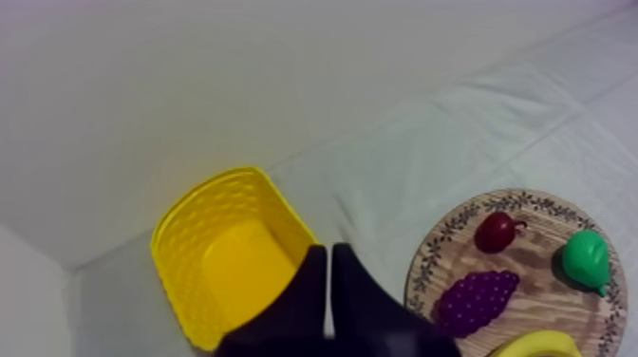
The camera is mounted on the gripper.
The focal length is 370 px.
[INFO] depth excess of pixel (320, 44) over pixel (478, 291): 12.6 cm
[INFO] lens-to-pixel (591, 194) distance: 47.5 cm
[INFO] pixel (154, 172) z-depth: 55.3 cm
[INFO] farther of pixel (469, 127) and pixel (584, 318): pixel (469, 127)
